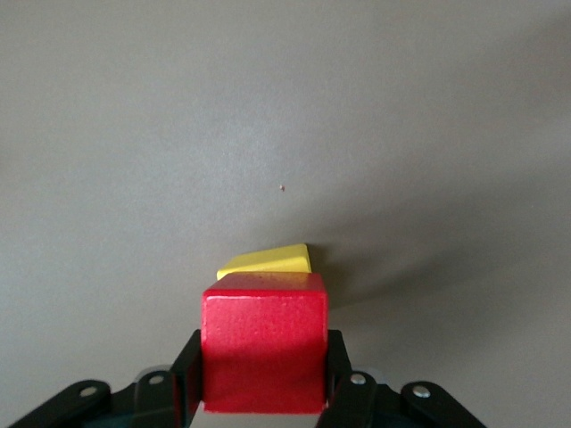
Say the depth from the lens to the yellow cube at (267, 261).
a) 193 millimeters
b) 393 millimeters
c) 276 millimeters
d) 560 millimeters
a)

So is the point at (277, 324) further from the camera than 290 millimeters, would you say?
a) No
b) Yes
a)

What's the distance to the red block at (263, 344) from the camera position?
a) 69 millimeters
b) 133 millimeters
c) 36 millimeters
b)

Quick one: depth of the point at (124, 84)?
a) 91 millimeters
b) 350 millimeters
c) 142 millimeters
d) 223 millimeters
d)

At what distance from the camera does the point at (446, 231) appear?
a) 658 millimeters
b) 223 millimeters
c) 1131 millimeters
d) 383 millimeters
b)

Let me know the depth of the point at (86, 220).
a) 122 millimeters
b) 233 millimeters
b)

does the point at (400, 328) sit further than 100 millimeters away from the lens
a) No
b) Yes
b)

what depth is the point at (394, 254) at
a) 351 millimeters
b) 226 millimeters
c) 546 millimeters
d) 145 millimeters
b)

